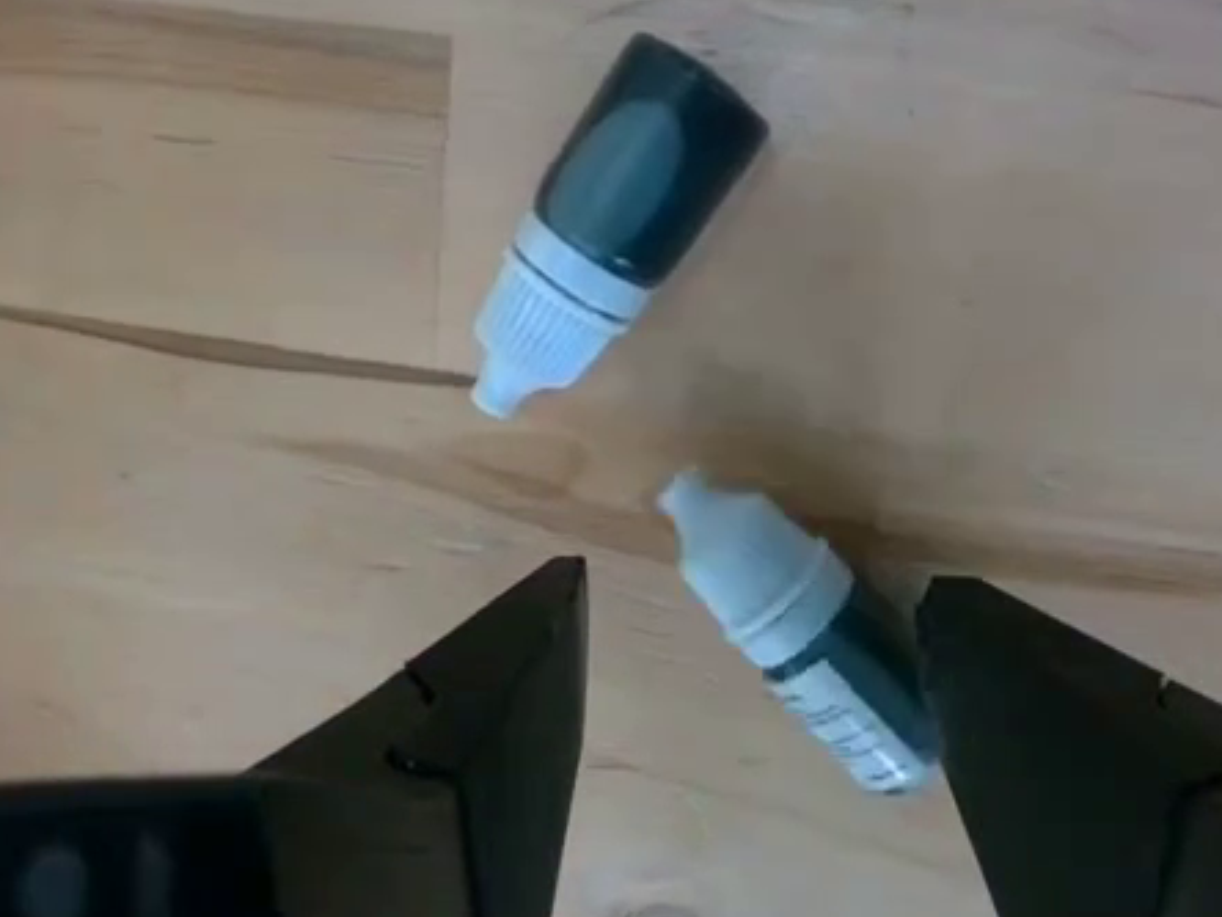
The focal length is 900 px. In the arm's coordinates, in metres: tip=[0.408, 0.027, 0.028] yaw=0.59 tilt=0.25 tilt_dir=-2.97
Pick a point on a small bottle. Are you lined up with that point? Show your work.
Small bottle: pixel (788, 601)
Spot straight below the gripper: (767, 595)
Error right in the image ≈ 0.002 m
Error up in the image ≈ -0.002 m
Image right, in the arm's axes = (cos(yaw), sin(yaw)) = (cos(0.59), sin(0.59)) = (0.831, 0.556)
Image up, in the arm's axes = (-sin(yaw), cos(yaw)) = (-0.556, 0.831)
Move = error right × image right + error up × image up = 0.002 × (0.831, 0.556) + (-0.002) × (-0.556, 0.831) = (0.003, -0.001) m
New position = tip + move = (0.408, 0.027) + (0.003, -0.001) = (0.411, 0.026) m
Distance to move = √(0.003² + (-0.001)²) = 0.003 m
Lined up (within 0.02 m)? 0.003 < 0.02, so yes
